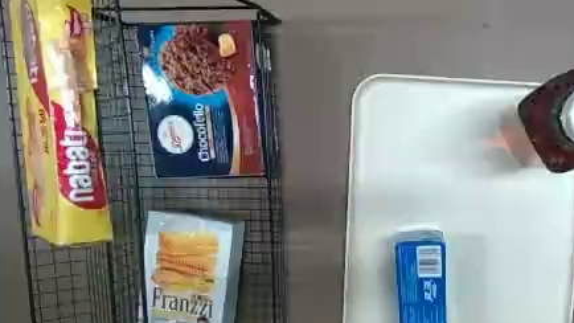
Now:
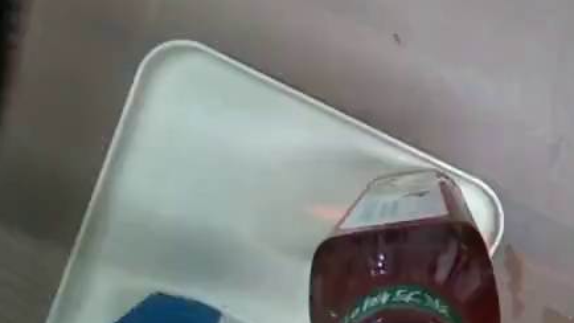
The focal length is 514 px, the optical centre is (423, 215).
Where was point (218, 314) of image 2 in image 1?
[441, 233]
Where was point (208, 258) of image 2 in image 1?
[425, 199]
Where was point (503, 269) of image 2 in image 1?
out of view
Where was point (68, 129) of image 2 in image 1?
[322, 154]
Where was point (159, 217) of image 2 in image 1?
[388, 185]
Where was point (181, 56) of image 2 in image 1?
[372, 85]
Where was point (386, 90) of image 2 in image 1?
[494, 57]
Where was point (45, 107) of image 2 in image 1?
[306, 146]
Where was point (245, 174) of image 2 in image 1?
[430, 139]
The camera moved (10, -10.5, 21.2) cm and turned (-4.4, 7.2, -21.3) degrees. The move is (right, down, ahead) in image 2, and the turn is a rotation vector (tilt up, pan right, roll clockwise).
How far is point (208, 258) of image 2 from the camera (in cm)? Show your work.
Match in image 1: (425, 199)
Lens distortion: small
Corrected for the turn = (425, 199) rotated by (4.4, -7.2, 21.3) degrees = (374, 150)
Disparity in x = 374 - 208 = 166 px
Pixels from centre = 374 - 423 = -49 px
Depth = (focal length * move right - pixels from centre * move ahead) / disparity = (514 * 10 - (-49) * 21.2) / 166 = (5140 - (-1038.8)) / 166 = 6178.8 / 166 = 37.2 cm
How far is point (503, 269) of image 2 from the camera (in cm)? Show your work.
Match in image 1: out of view, so can't triangulate
Estimated depth ~ 37.4 cm
